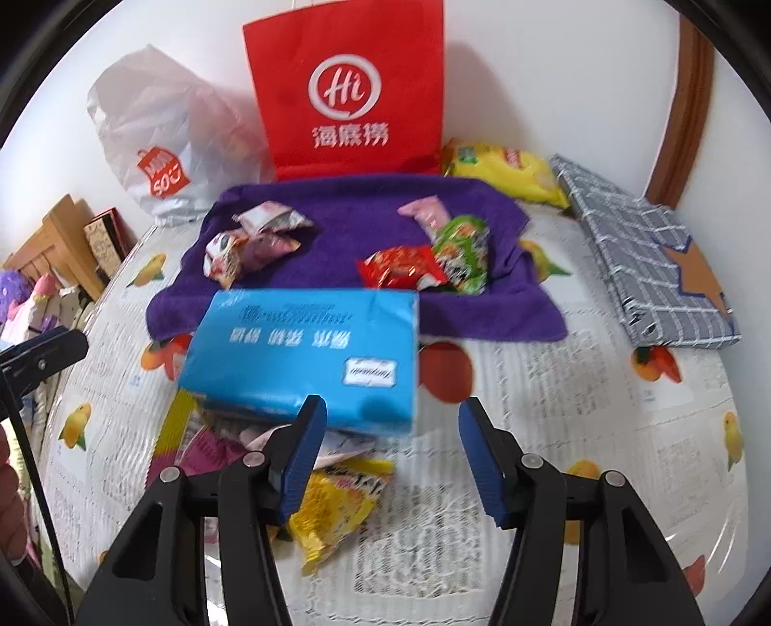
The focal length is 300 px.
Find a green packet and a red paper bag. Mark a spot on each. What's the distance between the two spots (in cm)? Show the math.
Green packet: pixel (458, 248), depth: about 23.4 cm
Red paper bag: pixel (349, 79), depth: about 24.3 cm
Offset across the image: about 23.7 cm
Depth offset = 24.3 - 23.4 = 0.9 cm
Distance = sqrt(offset across the image^2 + depth offset^2) = sqrt(23.7^2 + 0.9^2) = 23.7 cm
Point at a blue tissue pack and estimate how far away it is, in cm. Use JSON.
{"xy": [263, 348], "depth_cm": 16.6}
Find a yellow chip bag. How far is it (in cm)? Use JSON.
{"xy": [520, 175], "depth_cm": 34.7}
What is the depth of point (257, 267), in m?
0.281
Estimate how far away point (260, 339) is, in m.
0.169
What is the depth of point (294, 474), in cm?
7.4
